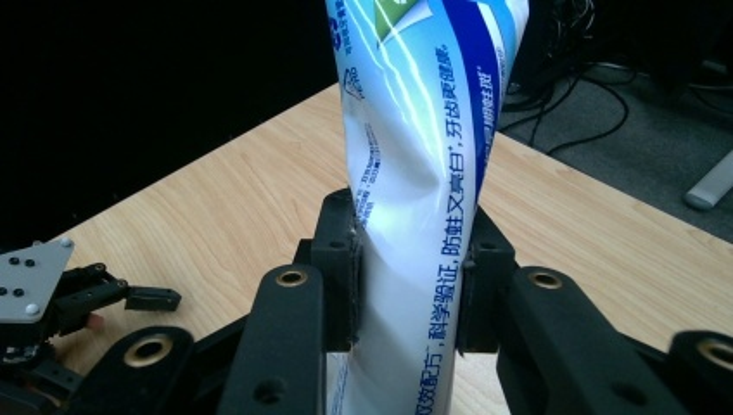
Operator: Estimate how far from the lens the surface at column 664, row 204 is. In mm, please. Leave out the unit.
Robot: 1113
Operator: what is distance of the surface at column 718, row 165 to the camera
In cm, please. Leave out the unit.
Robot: 114.4
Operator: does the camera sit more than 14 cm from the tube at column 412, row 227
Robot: No
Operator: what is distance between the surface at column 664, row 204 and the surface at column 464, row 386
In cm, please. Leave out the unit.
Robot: 119.0
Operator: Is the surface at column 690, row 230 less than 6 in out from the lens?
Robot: No
